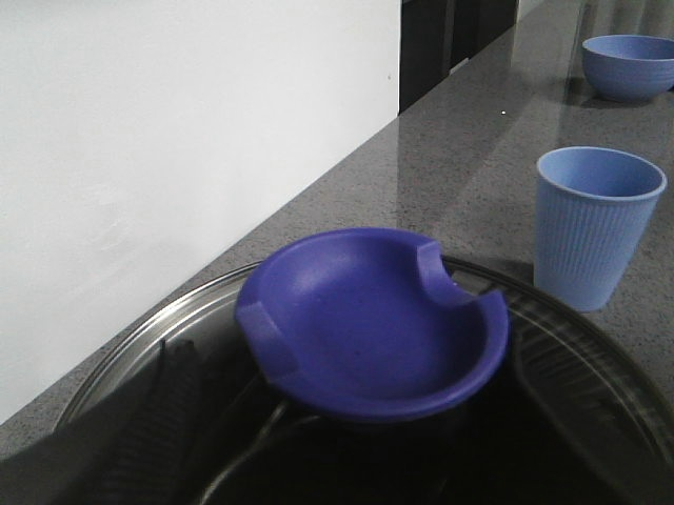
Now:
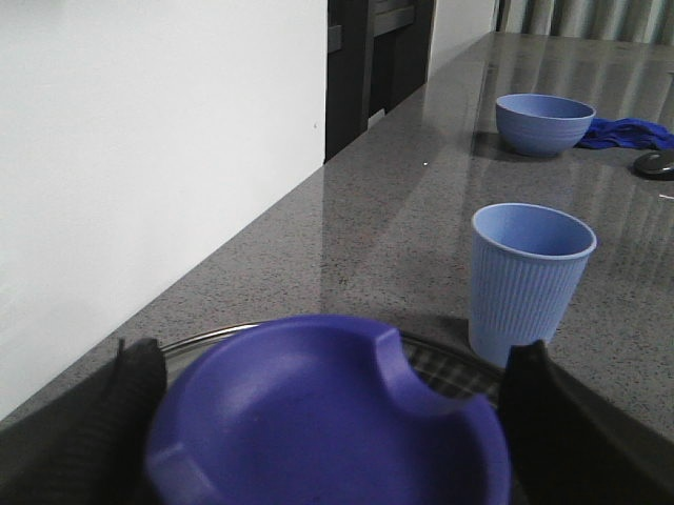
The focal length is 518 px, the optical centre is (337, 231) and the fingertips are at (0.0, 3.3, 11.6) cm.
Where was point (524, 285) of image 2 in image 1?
[587, 226]
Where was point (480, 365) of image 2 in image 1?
[523, 288]
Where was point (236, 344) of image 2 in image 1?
[306, 245]
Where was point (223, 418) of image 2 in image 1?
[294, 295]
